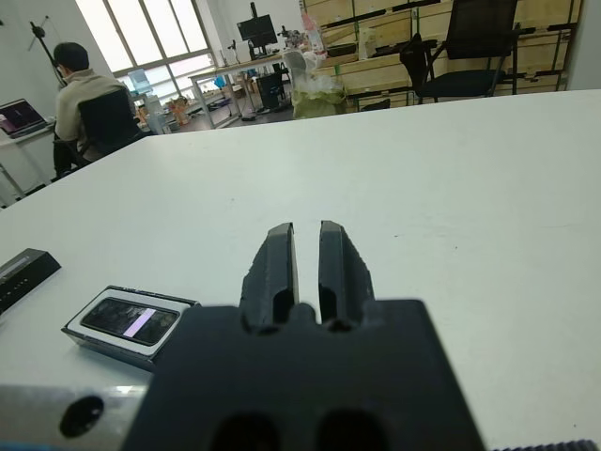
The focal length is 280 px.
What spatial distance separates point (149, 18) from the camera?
3.845 m

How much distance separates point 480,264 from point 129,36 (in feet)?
16.753

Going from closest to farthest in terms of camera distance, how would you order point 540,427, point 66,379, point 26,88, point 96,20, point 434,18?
point 540,427
point 66,379
point 434,18
point 26,88
point 96,20

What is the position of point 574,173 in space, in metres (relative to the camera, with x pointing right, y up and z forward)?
(0.256, 0.066, 0.265)

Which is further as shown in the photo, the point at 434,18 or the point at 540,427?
the point at 434,18

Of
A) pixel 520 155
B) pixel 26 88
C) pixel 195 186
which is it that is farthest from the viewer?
pixel 26 88

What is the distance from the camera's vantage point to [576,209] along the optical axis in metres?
0.225

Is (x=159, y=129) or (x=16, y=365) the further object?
(x=159, y=129)

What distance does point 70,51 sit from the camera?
1809 millimetres

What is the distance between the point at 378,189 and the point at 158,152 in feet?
2.087

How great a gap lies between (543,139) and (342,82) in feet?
7.681

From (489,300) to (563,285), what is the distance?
47 millimetres

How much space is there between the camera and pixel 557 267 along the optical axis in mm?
183

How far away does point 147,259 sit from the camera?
0.998 feet

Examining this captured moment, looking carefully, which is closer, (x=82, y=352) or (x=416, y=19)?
(x=82, y=352)

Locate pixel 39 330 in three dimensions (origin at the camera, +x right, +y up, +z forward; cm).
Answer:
(-24.5, -8.1, 24.6)

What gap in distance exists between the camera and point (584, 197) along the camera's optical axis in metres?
0.234

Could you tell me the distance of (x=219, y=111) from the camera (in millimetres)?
4163

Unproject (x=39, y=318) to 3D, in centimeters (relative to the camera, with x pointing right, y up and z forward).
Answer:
(-25.9, -7.4, 26.0)

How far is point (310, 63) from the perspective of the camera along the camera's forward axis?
2.407 m

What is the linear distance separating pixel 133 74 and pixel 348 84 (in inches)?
123.64

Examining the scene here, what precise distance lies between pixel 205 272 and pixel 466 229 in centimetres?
23.6

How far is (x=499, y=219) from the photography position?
23.5 centimetres
